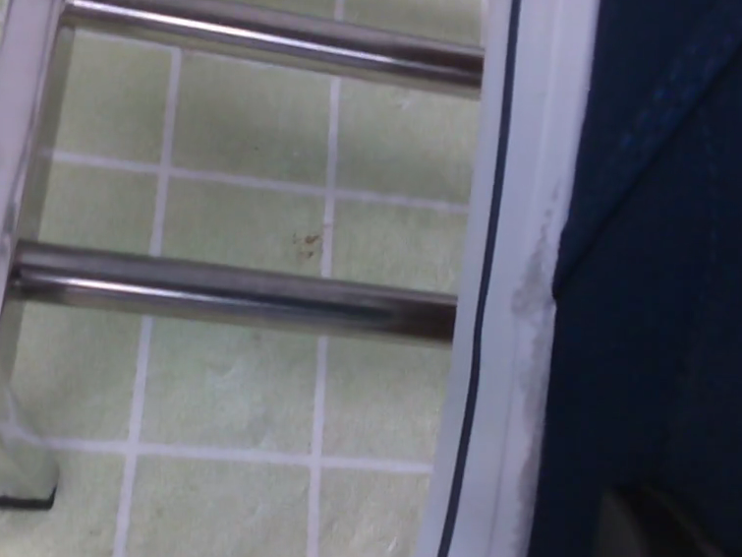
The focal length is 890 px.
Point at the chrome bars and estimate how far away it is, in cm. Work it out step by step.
Position in the image: (232, 294)
Endpoints: (228, 322), (235, 267)
Span in pixels = √((235 - 228)² + (322 - 267)²) = 55 px
Real span ≈ 1.1 cm
Distance = focal length × real span / span in pixels = 890 × 1.1 / 55 = 17.8 cm
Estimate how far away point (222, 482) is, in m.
0.230
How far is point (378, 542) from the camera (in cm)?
23.2
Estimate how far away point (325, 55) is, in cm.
19.3
